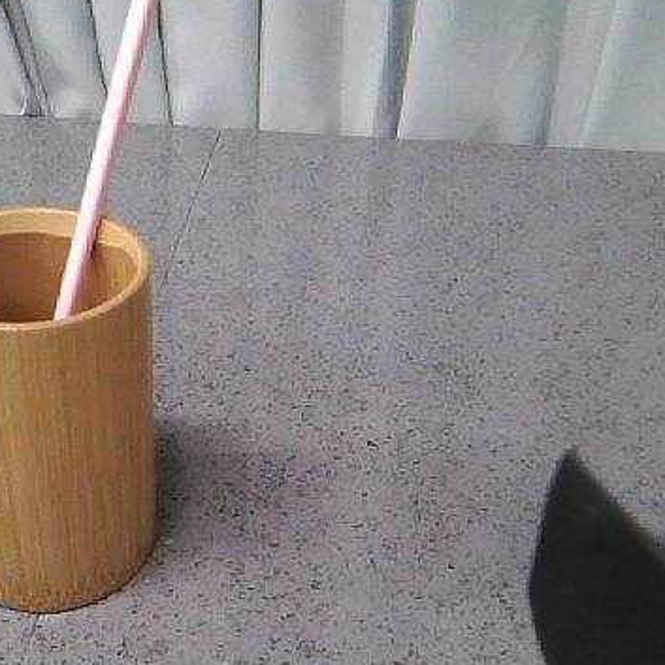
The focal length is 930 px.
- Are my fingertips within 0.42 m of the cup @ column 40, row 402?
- yes
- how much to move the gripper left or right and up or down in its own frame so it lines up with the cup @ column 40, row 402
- left: 0.058 m, down: 0.060 m
